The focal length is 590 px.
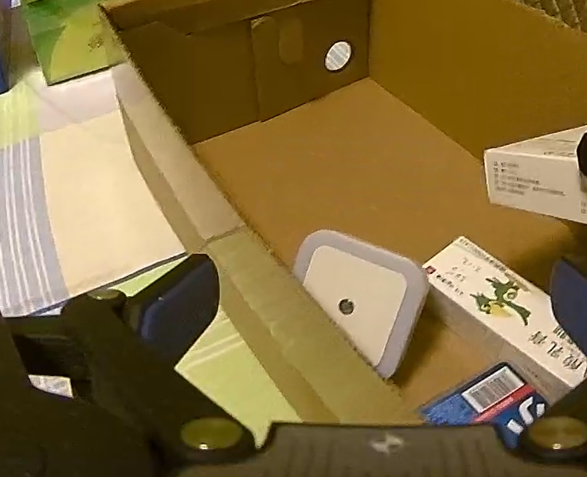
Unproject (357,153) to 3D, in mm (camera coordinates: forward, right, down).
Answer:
(423, 46, -61)

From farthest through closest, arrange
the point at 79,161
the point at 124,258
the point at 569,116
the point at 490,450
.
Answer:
the point at 79,161
the point at 124,258
the point at 569,116
the point at 490,450

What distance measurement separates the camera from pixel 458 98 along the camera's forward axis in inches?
15.64

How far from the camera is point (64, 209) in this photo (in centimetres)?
39.7

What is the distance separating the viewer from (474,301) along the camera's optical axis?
11.52 inches

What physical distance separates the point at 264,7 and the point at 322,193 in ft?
0.436

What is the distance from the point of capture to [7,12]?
46.4cm

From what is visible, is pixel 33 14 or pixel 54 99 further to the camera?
pixel 54 99

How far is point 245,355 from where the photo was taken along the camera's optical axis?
0.317 metres

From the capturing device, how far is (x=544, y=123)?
33.4 cm

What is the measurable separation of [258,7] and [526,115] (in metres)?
0.193

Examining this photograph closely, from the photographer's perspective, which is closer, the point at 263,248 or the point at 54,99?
the point at 263,248

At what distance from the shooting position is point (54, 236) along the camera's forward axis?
38.0 cm

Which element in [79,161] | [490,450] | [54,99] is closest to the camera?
[490,450]

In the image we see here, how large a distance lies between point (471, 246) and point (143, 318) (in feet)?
0.793

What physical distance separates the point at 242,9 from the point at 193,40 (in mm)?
39

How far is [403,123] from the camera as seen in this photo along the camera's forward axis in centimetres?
44.3

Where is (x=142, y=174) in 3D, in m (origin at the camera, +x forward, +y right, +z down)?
(0.410, -0.107, -0.042)

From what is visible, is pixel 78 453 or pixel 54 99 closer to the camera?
pixel 78 453

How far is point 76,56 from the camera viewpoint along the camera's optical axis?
0.492 metres

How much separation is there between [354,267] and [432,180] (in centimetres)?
14.5

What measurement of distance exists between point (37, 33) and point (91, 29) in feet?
0.162

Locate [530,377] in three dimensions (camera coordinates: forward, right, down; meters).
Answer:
(0.268, 0.111, 0.072)
